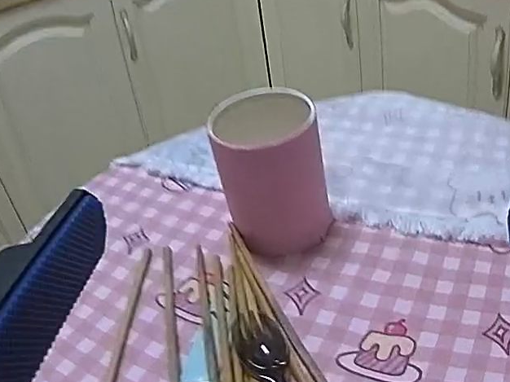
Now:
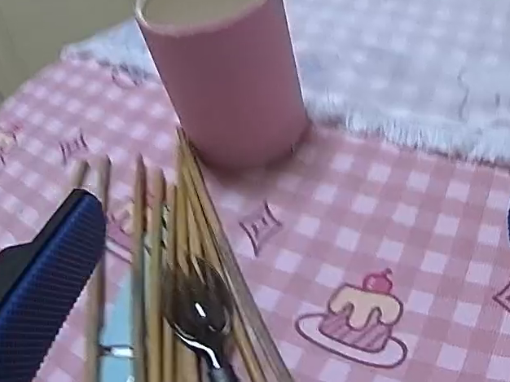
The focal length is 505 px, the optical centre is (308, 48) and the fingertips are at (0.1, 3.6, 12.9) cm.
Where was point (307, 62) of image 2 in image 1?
[328, 173]
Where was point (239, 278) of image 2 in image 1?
[290, 329]
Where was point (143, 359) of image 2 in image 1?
out of view
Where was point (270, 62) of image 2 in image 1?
[308, 172]
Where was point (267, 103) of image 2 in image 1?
[306, 203]
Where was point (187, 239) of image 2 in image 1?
[246, 302]
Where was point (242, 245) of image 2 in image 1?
[289, 308]
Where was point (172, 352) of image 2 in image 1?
out of view
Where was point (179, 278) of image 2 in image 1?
[243, 329]
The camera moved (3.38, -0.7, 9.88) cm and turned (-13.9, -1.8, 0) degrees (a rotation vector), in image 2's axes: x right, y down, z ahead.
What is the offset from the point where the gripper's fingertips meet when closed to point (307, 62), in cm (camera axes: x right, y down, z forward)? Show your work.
Match in image 1: (328, 173)
Lens distortion: small
Corrected for the turn = (328, 173) rotated by (13.9, 1.8, 0) degrees = (343, 48)
Shift in x = 343 - 307 = 36 px
Pixels from centre = 343 - 308 = 35 px
Depth = (focal length · move right - pixels from centre · move ahead) / shift = (505 · 3.38 - 35 · 9.88) / 36 = (1706.9 - 345.8) / 36 = 1361.1 / 36 = 37.8 cm
Right of the camera = (x - centre x) · depth / focal length = (307 - 308) · 37.8 / 505 = -0.1 cm
Down from the camera = (y - centre y) · depth / focal length = (62 - 48) · 37.8 / 505 = 1.0 cm
From the fingertips = (right, down, depth) - fingertips = (-0.1, 1.0, 37.8) - (0.1, 3.6, 12.9) = (-0.2, -2.6, 24.9) cm
Between the fingers? no
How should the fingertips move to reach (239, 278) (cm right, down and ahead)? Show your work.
Match in image 1: (290, 329)
Lens distortion: too large to triangulate
Depth ≈ 23.5 cm
Right of the camera ≈ -3.5 cm
Down from the camera ≈ 11.7 cm
From the fingertips = (right, down, depth) - fingertips = (-3.5, 11.7, 23.5) - (0.1, 3.6, 12.9) = (-3.6, 8.1, 10.6) cm
Between the fingers? no
